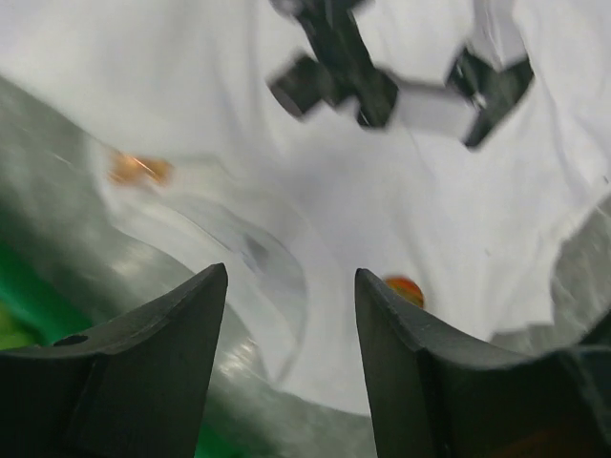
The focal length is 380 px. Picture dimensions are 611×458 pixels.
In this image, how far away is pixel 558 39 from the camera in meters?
0.292

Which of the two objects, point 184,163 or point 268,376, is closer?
point 184,163

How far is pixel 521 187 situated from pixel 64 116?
0.332 m

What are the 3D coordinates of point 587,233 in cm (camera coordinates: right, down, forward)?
(24.1, 0.2, 31.4)

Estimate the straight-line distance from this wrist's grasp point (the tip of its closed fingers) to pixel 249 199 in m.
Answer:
0.128

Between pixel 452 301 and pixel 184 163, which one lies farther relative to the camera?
pixel 452 301

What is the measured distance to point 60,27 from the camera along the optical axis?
208 millimetres

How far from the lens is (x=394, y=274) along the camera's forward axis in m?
0.280

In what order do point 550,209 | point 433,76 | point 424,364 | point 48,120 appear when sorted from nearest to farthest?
point 424,364
point 48,120
point 433,76
point 550,209

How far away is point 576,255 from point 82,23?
0.398m

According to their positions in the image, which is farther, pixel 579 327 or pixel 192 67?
pixel 579 327

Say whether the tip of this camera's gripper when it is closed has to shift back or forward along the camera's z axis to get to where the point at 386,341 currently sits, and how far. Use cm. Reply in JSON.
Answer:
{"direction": "back", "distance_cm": 5.8}

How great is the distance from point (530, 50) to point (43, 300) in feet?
1.257

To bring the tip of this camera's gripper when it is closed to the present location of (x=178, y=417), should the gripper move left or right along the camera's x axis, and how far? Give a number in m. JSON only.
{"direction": "left", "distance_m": 0.027}

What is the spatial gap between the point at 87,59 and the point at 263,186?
5.11 inches

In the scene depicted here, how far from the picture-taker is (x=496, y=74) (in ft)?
0.916

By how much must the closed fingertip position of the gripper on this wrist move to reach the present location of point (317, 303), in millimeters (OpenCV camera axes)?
(16, 37, 133)

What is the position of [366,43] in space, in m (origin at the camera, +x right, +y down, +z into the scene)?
(0.044, -0.135, 0.267)

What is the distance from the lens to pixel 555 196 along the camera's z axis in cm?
30.1

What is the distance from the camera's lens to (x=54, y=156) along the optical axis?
0.242 m

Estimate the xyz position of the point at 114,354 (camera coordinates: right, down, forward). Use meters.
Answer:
(-0.033, 0.022, 0.065)

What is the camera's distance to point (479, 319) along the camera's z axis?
0.965ft

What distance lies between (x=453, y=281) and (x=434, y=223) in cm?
4.8

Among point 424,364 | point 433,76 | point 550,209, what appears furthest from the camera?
point 550,209

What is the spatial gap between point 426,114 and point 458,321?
0.160 metres

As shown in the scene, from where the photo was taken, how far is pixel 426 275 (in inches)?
11.40

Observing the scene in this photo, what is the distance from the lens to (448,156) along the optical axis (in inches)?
11.16
